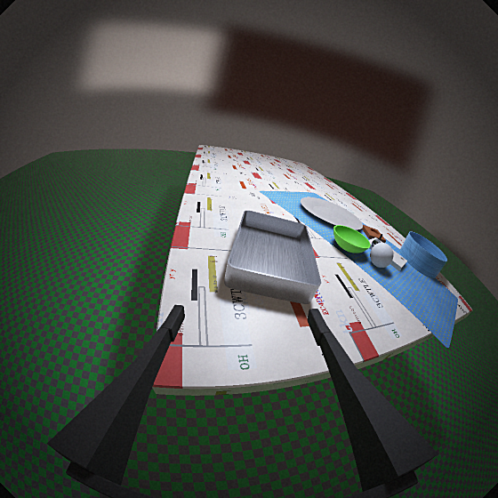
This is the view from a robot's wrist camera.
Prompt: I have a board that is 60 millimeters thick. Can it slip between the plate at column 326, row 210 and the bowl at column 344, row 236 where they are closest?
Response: no

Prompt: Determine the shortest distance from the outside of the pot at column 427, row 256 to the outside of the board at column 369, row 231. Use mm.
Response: 60 millimeters

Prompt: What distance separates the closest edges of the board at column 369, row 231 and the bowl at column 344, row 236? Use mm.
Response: 96 millimeters

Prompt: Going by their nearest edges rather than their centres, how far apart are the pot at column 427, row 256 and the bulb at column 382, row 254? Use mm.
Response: 133 millimeters

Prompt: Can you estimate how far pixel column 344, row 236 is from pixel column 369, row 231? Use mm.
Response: 147 millimeters

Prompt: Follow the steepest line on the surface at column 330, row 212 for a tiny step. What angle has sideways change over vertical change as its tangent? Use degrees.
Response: 88 deg

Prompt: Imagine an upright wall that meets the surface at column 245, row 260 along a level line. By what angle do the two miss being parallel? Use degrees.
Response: 90 deg

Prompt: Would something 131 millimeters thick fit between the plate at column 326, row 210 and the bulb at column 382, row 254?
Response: no

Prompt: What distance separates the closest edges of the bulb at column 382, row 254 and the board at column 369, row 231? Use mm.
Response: 89 millimeters

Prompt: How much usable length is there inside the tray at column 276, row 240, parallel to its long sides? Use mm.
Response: 186 millimeters

